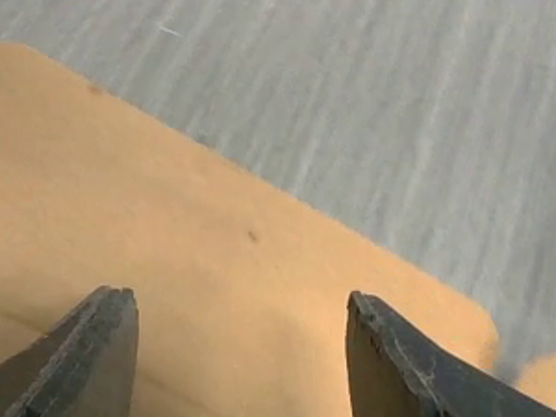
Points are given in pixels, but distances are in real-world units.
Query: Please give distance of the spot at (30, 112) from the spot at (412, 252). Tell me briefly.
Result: Just about 123 mm.
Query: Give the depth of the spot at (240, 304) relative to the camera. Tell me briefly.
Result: I'd estimate 198 mm.
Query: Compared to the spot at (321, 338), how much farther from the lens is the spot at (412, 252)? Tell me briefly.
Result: It's 31 mm farther away.
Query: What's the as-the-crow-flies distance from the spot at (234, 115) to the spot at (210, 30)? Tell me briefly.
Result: 35 mm or so.
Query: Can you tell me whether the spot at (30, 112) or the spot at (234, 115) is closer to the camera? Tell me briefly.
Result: That would be the spot at (30, 112).
